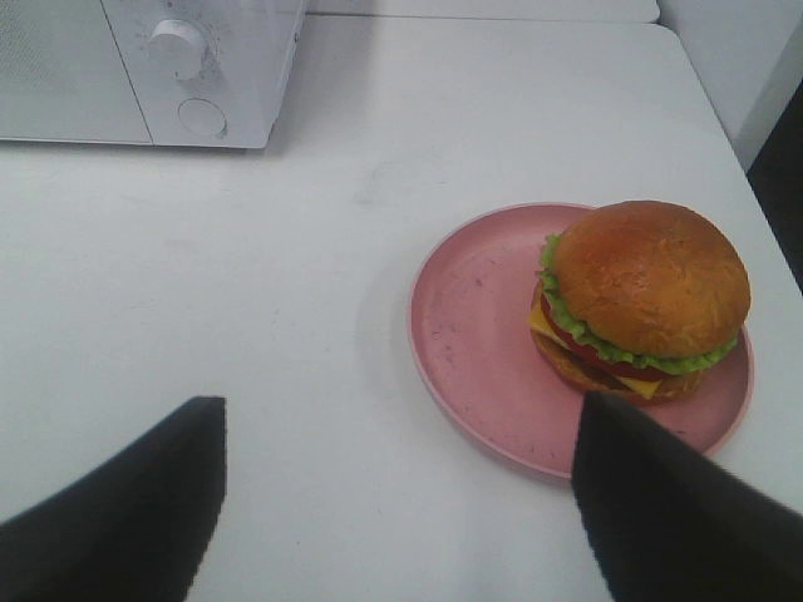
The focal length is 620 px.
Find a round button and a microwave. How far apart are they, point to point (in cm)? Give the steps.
Round button: pixel (202, 118), depth ≈ 49.0 cm
Microwave: pixel (118, 72), depth ≈ 46.2 cm
Offset across the image ≈ 5.8 cm
Depth offset = 49.0 − 46.2 = 2.8 cm
Distance = √(offset across the image² + depth offset²) = √(5.8² + 2.8²) = 6.4 cm
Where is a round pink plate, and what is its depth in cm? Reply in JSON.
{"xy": [483, 369], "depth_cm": 39.5}
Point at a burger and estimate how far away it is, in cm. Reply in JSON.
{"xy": [643, 295], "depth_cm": 32.6}
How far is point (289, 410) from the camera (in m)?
0.38
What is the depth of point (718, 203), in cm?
50.2
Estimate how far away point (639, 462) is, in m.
0.10
